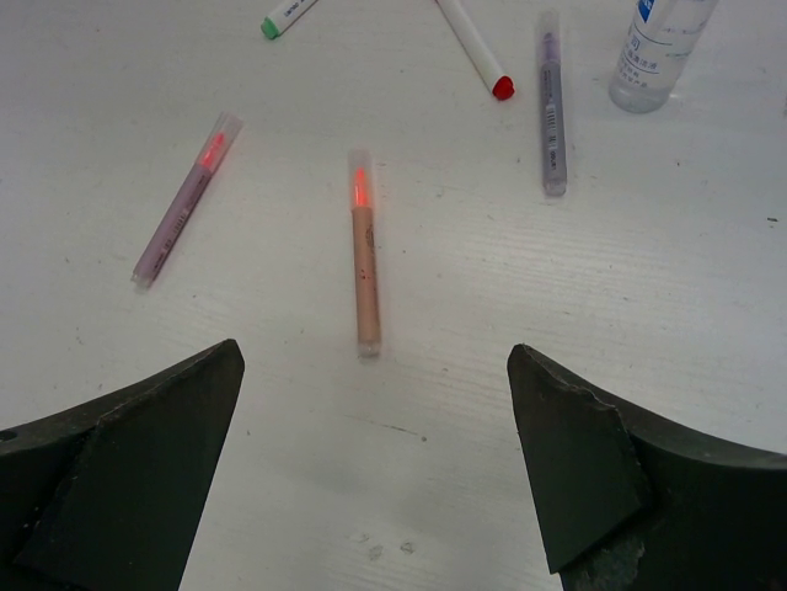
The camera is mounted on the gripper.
Input: Estimate how much forward motion is left before the fingertips draw level with the orange pen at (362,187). I need it in centimetres. Answer in JSON.
Output: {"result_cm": 13.8}
Input: So is the orange pen left of the fingers, or right of them? Answer in JSON.
Output: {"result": "left"}
Input: Hey, is the green cap within 55 centimetres of your fingertips right now? Answer in JSON.
Output: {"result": true}
